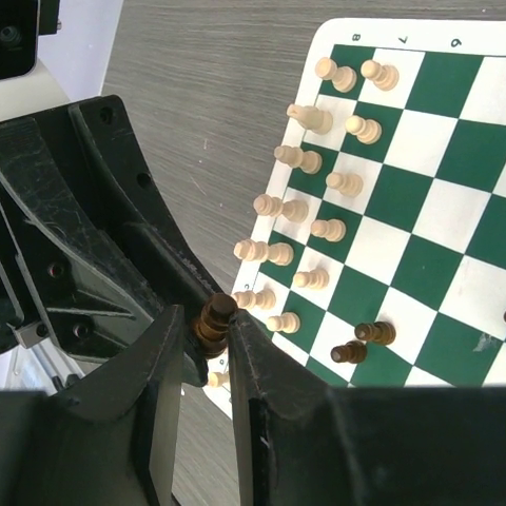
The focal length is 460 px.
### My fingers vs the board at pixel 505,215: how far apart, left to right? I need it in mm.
167 millimetres to the right

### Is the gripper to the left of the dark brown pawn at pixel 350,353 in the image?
yes

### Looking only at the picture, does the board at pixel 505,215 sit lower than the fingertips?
no

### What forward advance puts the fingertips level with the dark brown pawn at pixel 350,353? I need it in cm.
6.3 centimetres

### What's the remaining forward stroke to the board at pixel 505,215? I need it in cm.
9.8 centimetres

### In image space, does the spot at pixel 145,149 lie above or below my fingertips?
above

